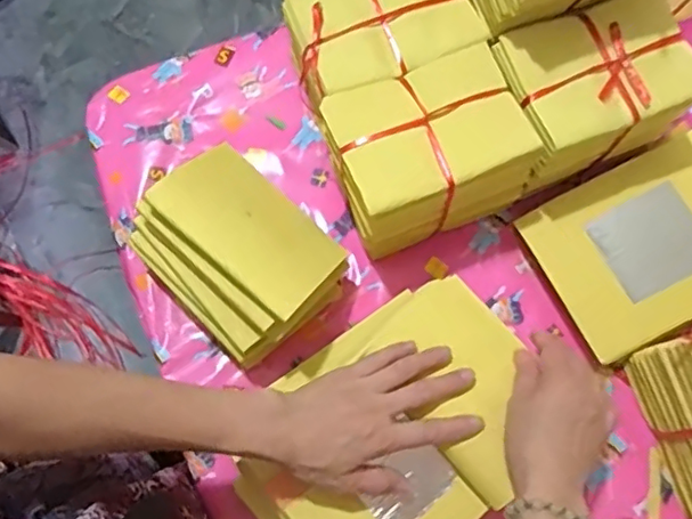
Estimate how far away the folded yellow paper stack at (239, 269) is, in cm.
61.1
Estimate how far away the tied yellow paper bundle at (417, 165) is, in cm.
63.4
